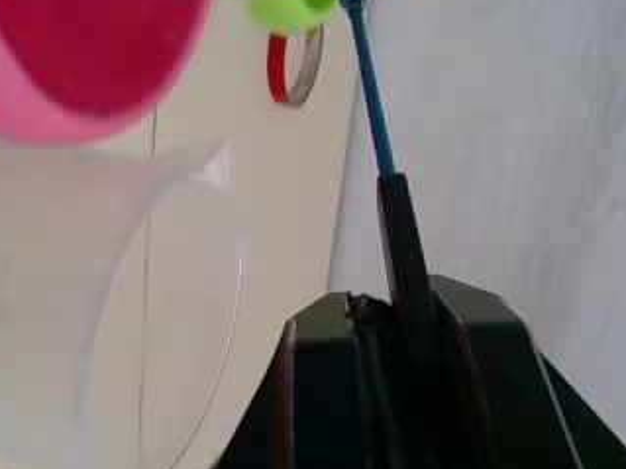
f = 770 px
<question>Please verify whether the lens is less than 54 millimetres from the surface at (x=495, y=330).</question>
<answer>No</answer>
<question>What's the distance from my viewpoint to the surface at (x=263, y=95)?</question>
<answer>Maybe 47.3 centimetres.</answer>
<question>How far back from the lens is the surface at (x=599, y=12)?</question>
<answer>Its depth is about 63.3 centimetres.</answer>
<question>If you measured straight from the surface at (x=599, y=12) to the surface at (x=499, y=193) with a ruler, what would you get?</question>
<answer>Close to 16.5 centimetres.</answer>
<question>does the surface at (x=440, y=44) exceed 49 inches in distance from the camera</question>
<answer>No</answer>
